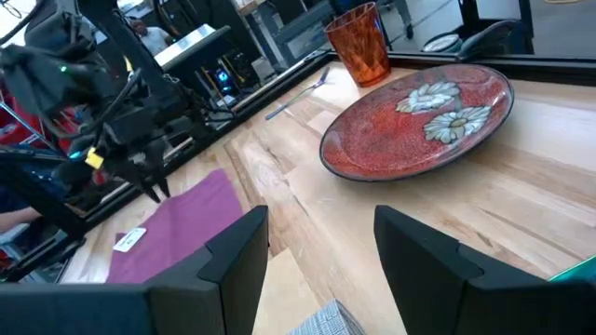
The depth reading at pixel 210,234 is forty-two centimetres.
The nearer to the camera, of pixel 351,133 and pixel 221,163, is pixel 351,133.
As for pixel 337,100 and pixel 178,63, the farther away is pixel 178,63.
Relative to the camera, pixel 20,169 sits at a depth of sixty-three centimetres.
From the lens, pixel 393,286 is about nine centimetres away.
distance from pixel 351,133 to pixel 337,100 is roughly seventeen centimetres
